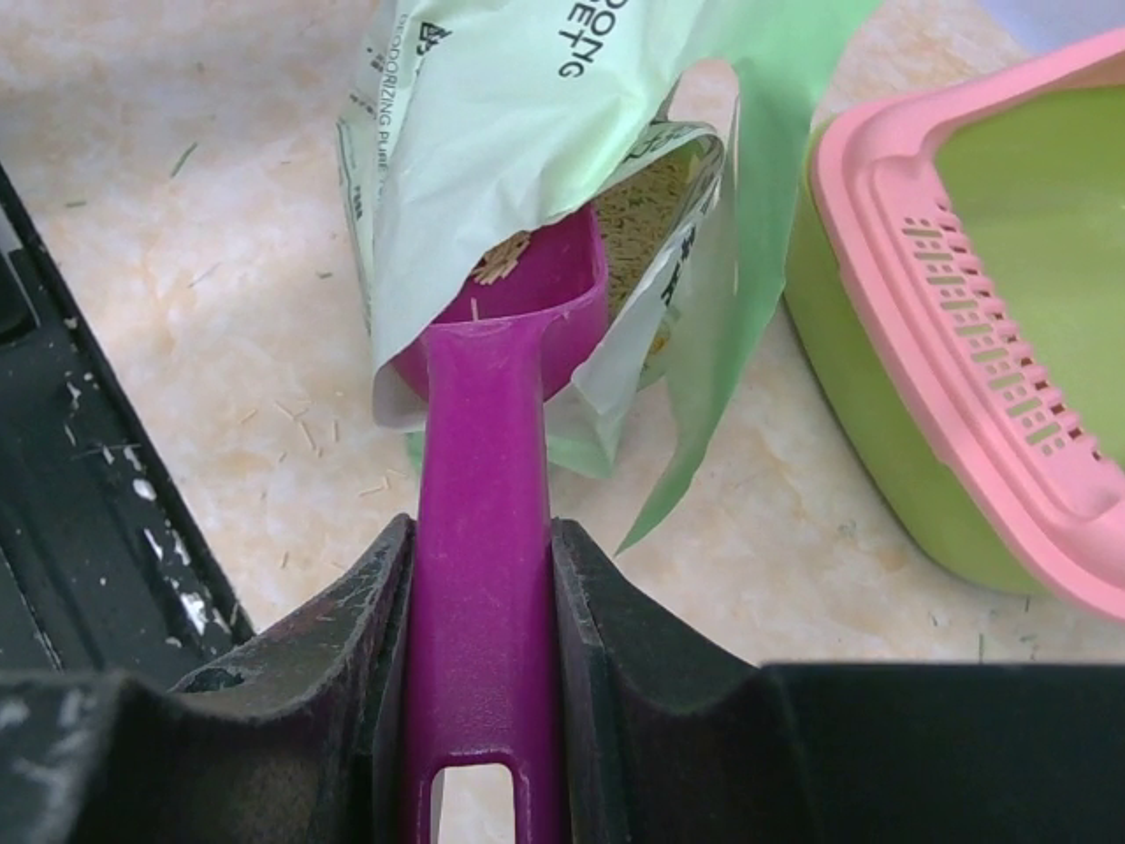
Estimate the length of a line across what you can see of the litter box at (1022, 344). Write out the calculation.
Real span ≈ 25.7 cm
Edges: (1022, 65), (1022, 591)
Span in the image = 591 − 65 = 526 px
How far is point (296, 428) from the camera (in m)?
0.36
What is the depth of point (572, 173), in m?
0.19
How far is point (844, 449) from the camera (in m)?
0.41
